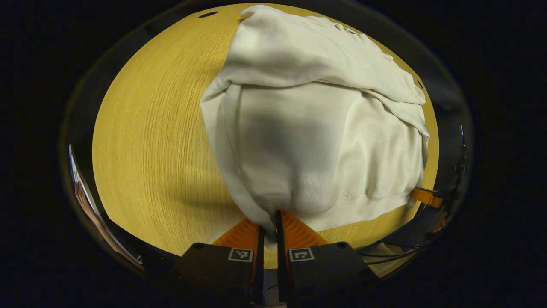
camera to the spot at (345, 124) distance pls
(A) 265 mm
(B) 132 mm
B
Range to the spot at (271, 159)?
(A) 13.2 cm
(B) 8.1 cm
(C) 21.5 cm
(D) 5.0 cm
A
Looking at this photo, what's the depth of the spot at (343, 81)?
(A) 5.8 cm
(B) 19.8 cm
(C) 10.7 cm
C
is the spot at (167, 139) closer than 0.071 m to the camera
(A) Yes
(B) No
B
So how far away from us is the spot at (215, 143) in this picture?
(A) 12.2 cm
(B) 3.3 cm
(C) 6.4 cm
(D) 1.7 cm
A
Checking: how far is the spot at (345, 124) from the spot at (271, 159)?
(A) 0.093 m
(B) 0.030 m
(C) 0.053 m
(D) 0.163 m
A
